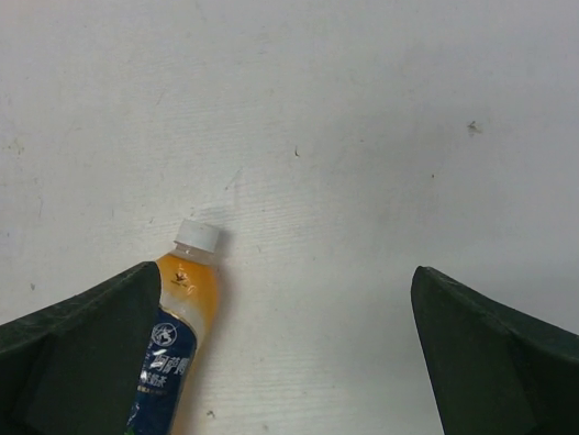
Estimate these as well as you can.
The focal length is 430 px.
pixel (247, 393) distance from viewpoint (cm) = 34
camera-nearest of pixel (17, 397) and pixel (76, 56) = pixel (17, 397)
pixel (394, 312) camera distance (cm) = 34
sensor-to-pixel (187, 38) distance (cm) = 38
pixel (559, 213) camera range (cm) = 33
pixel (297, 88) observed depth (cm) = 36
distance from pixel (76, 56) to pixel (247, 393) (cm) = 33
